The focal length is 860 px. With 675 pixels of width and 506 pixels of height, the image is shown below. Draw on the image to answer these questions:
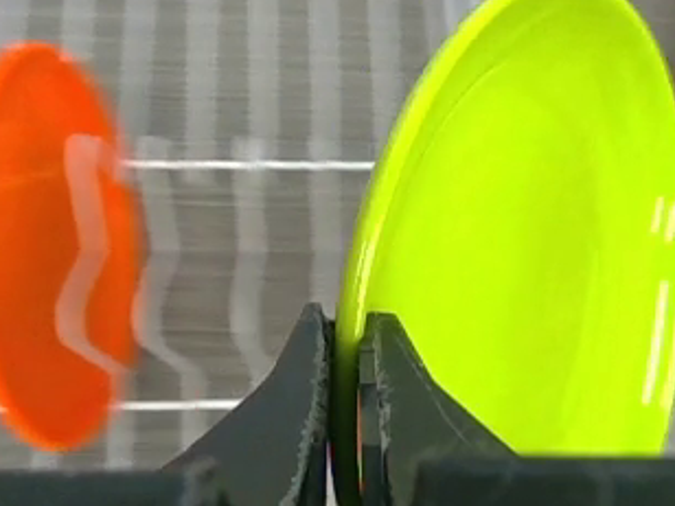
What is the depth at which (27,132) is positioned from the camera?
0.320 metres

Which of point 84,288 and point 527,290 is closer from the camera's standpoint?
point 527,290

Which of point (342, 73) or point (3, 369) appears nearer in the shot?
point (3, 369)

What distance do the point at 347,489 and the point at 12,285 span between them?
0.710ft

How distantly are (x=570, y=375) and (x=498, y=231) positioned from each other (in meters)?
0.052

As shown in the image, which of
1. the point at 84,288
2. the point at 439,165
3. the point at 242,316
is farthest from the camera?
the point at 242,316

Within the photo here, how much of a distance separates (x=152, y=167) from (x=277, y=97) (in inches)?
2.82

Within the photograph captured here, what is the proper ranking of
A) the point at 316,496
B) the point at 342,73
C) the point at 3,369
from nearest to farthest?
1. the point at 316,496
2. the point at 3,369
3. the point at 342,73

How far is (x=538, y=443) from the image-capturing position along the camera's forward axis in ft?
0.704

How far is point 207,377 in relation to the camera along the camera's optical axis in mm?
393

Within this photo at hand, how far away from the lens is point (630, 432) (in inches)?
8.95

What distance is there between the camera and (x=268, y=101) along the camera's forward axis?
43.3 cm

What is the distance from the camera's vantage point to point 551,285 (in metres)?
0.214

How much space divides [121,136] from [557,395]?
0.894 feet

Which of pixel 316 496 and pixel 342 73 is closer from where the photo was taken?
pixel 316 496

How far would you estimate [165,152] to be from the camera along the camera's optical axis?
41.9 cm

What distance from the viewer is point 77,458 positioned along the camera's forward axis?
37.8 cm

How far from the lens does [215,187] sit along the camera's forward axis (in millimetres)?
417

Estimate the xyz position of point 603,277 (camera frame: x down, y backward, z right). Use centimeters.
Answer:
(0.6, -22.5, 7.0)

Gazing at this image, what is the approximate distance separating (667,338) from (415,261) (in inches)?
3.73

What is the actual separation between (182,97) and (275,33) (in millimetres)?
59

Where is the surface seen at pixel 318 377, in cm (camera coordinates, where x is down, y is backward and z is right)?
(1.5, -10.8, -0.2)

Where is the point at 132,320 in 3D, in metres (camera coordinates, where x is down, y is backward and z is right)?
(0.030, -0.386, -0.090)
